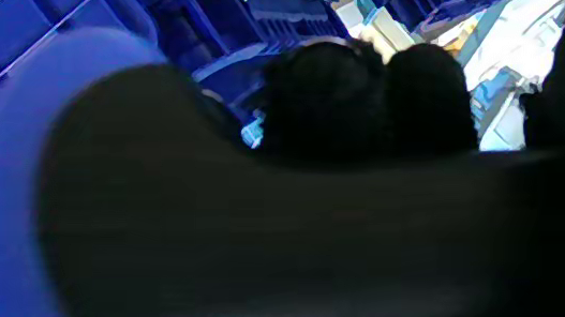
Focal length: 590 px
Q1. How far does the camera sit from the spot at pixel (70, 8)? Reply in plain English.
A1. 278 mm, roughly.

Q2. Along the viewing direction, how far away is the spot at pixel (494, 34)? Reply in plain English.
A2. I'd say 745 mm.

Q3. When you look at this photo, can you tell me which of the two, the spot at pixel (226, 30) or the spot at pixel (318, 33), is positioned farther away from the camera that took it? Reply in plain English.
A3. The spot at pixel (318, 33), I'd say.

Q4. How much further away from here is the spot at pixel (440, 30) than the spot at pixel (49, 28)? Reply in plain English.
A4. It's 442 mm farther away.

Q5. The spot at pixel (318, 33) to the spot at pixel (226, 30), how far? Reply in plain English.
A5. It comes to 102 mm.

